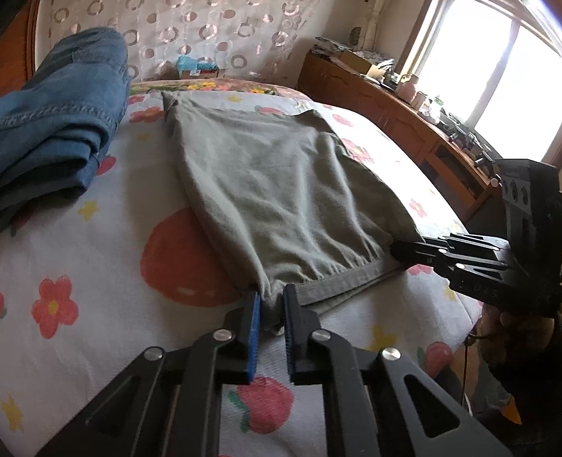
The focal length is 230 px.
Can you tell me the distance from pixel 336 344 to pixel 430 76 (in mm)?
2152

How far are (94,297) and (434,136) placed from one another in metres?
1.47

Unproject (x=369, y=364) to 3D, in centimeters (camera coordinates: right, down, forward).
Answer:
(3.1, 4.7, 6.4)

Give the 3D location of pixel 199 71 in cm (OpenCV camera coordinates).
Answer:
(-61.8, -121.7, 135.8)

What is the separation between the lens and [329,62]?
1529mm

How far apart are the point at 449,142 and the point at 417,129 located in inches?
8.43

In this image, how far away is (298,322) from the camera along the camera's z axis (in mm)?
87

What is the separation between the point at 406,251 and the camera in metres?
0.18

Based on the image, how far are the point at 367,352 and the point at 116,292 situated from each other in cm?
13.5

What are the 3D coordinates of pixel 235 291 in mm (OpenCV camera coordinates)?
(-28, 38, 134)

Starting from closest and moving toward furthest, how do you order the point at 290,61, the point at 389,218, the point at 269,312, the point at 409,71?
the point at 269,312, the point at 389,218, the point at 409,71, the point at 290,61

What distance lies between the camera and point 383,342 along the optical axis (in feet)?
0.45

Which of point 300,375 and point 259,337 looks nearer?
point 300,375

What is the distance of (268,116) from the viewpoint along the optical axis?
289 mm

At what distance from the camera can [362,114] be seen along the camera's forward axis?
1.43 metres

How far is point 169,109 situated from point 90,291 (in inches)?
8.02

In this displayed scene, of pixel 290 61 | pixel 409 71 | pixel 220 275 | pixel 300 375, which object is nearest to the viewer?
pixel 300 375

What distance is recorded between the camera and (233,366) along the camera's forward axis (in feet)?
0.21

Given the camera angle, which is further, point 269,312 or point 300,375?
point 269,312

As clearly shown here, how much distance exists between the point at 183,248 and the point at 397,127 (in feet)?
4.94

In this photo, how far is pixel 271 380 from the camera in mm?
105

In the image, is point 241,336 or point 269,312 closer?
point 241,336

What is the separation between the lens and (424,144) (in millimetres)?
1079
